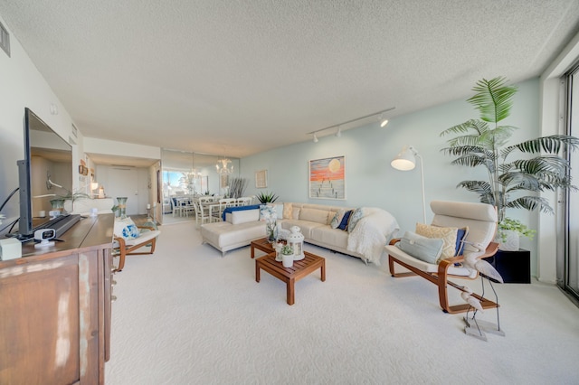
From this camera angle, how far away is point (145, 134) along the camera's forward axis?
4.20 meters

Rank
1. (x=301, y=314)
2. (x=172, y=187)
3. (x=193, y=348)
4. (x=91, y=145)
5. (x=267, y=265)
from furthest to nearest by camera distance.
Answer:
(x=172, y=187) > (x=91, y=145) > (x=267, y=265) > (x=301, y=314) > (x=193, y=348)

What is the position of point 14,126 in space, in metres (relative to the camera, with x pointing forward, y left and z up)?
(1.47, 2.28, 0.55)

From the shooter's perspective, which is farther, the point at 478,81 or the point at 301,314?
the point at 478,81

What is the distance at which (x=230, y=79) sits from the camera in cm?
210

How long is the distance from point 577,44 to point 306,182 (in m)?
4.00

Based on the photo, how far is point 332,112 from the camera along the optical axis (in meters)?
3.09

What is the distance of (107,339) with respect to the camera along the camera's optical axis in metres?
1.27

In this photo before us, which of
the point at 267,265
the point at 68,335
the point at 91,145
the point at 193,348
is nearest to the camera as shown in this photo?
the point at 68,335

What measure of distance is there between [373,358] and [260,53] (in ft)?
9.00

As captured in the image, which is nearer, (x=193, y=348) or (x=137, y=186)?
(x=193, y=348)

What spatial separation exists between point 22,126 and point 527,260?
5.25 metres

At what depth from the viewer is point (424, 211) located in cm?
280

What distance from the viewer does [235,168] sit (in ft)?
23.9

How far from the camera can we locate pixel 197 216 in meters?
5.72

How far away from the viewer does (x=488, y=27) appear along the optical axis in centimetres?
147

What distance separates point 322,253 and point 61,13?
12.6 ft

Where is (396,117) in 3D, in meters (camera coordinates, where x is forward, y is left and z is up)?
(3.29, -1.99, 1.38)

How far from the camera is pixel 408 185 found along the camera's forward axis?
3.17 metres

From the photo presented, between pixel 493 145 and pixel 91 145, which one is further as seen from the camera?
pixel 91 145

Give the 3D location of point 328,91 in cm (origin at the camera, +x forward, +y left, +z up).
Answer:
(242, -54, 138)

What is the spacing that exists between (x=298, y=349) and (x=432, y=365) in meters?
0.94

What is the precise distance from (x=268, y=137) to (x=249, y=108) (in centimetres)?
163
